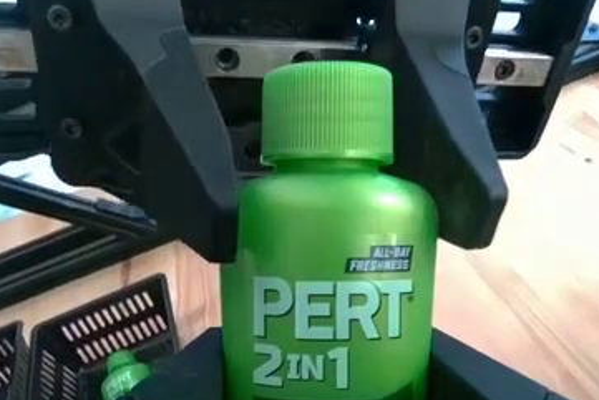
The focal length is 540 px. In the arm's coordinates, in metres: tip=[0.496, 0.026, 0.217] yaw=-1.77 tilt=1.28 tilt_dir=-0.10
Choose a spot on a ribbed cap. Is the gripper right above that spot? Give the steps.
Ribbed cap: pixel (327, 97)
Where the gripper would land: (326, 343)
Error right in the picture ≈ 0.014 m
Error up in the picture ≈ 0.006 m
Picture right, in the arm's axes = (cos(yaw), sin(yaw)) = (cos(-1.77), sin(-1.77)) = (-0.198, -0.980)
Picture up, in the arm's axes = (-sin(yaw), cos(yaw)) = (0.980, -0.198)
Move = error right · picture right + error up · picture up = 0.014 · (-0.198, -0.980) + 0.006 · (0.980, -0.198) = (0.003, -0.015) m
Goal = tip + move = (0.496, 0.026) + (0.003, -0.015) = (0.499, 0.011) m
Distance to move = √(0.003² + (-0.015)²) = 0.015 m
Lined up (within 0.02 m)? 0.015 < 0.02, so yes
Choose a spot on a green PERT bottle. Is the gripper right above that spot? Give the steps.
Green PERT bottle: pixel (327, 276)
Where the gripper would land: (326, 343)
Error right in the picture ≈ 0.008 m
Error up in the picture ≈ -0.014 m, ignoring height (the point only appears above the landing spot because of the viewpoint)
Picture right, in the arm's axes = (cos(yaw), sin(yaw)) = (cos(-1.77), sin(-1.77)) = (-0.198, -0.980)
Picture up, in the arm's axes = (-sin(yaw), cos(yaw)) = (0.980, -0.198)
Move = error right · picture right + error up · picture up = 0.008 · (-0.198, -0.980) + (-0.014) · (0.980, -0.198) = (-0.015, -0.005) m
Goal = tip + move = (0.496, 0.026) + (-0.015, -0.005) = (0.481, 0.021) m
Distance to move = √((-0.015)² + (-0.005)²) = 0.016 m
Lined up (within 0.02 m)? 0.016 < 0.02, so yes
